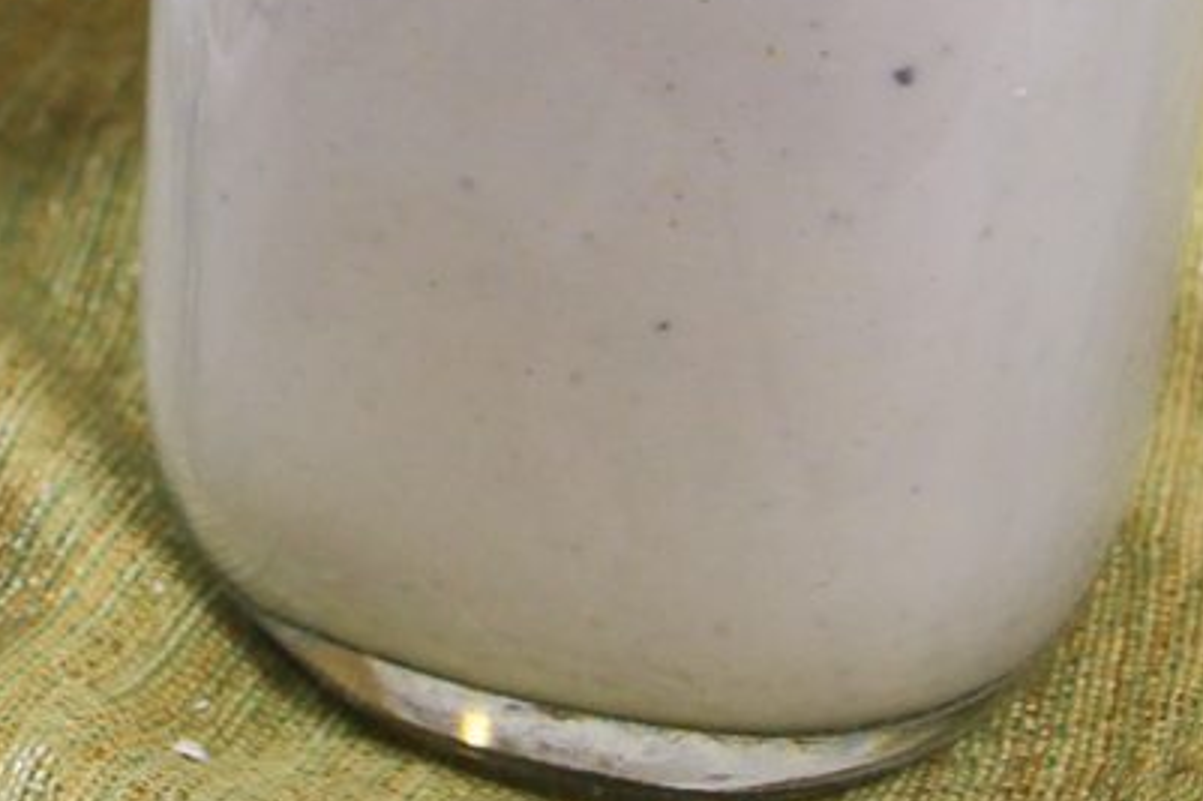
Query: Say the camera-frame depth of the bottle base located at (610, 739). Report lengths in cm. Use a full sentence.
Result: Looking through the camera, the bottle base located at (610, 739) is about 46.2 cm away.
